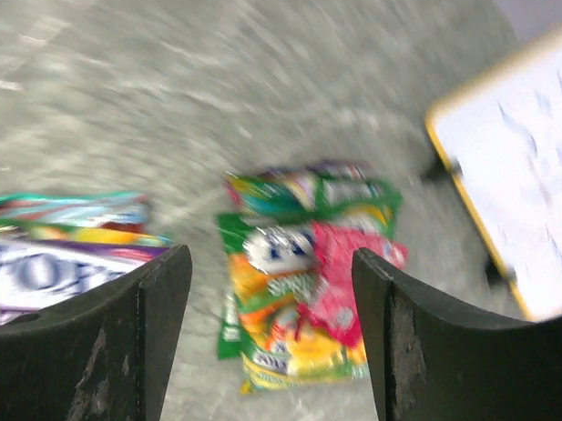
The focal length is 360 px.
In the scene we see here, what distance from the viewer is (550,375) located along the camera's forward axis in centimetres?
4.2

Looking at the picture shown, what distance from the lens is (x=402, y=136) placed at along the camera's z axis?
0.39 metres

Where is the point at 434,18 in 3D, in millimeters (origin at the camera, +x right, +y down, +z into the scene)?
(176, -222, 406)

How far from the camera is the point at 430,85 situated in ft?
1.32

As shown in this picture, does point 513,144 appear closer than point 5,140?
No

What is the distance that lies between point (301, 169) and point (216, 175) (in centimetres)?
8.1

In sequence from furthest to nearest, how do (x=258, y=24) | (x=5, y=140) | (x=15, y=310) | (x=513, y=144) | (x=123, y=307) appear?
(x=513, y=144) > (x=258, y=24) > (x=5, y=140) > (x=15, y=310) > (x=123, y=307)

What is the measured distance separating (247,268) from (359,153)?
0.593 feet

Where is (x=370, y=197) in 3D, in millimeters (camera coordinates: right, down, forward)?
(71, -10, 284)

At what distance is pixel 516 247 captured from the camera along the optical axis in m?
0.40

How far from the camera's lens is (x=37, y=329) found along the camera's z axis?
6.2 centimetres

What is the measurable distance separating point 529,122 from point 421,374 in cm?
37.8

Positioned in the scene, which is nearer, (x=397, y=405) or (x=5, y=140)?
(x=397, y=405)

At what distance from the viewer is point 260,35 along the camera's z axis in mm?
327

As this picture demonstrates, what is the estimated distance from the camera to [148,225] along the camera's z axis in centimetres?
28.9

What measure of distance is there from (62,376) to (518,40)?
587mm

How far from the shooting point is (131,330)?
0.295 ft

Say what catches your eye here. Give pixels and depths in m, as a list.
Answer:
- green-yellow packet (292, 304): 0.258 m
